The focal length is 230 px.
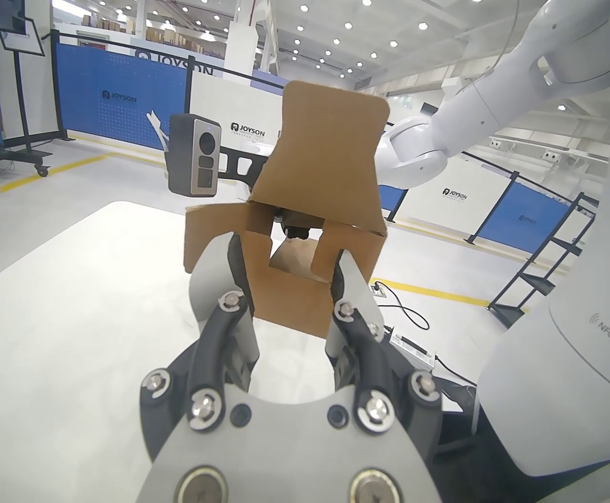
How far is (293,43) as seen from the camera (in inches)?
205.75

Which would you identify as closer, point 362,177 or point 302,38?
point 362,177

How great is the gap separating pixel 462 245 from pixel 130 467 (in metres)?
4.040

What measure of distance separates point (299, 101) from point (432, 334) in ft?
5.742

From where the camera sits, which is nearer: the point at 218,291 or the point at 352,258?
the point at 218,291

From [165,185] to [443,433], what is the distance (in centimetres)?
266.7

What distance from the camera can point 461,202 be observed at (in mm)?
3196

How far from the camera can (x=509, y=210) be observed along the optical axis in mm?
3135

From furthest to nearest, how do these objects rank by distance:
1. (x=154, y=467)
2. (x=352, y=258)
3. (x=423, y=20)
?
(x=423, y=20) > (x=352, y=258) > (x=154, y=467)

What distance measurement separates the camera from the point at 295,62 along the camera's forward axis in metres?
5.479

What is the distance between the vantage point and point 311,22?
4435 millimetres

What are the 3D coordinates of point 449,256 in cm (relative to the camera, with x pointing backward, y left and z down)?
(-275.5, -195.3, 0.8)

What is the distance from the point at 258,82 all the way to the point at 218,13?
9.731 feet

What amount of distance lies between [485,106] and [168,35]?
556.9 cm

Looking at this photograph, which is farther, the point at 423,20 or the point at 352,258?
the point at 423,20

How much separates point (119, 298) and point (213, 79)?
9.547 ft

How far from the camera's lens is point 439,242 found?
10.247 ft

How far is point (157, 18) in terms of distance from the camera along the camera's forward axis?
3.782 metres

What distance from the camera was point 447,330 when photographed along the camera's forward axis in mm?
1543

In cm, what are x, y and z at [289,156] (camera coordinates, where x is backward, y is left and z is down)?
(-9.7, 0.1, -4.2)

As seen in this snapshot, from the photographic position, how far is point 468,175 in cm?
298.4

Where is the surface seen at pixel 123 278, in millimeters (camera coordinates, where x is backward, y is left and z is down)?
(-375, 283, 38)

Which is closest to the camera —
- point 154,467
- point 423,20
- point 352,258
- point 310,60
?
point 154,467
